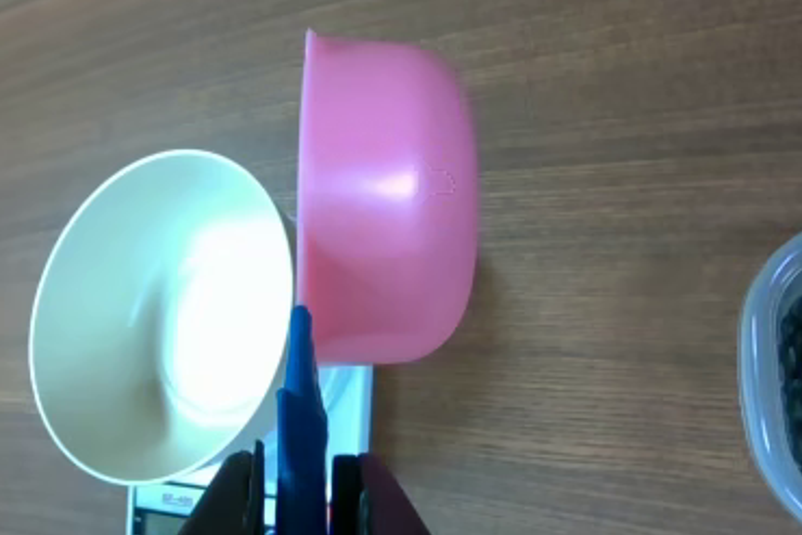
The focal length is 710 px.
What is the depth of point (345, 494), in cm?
8.4
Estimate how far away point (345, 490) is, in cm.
8.4
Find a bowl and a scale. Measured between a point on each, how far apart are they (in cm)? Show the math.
Bowl: pixel (165, 289), depth: about 42.5 cm
Scale: pixel (159, 501), depth: about 40.9 cm
Difference across the image: about 12.3 cm
Depth difference = 42.5 - 40.9 = 1.6 cm
Distance = sqrt(difference across the image^2 + depth difference^2) = sqrt(12.3^2 + 1.6^2) = 12.4 cm
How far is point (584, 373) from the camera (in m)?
0.336
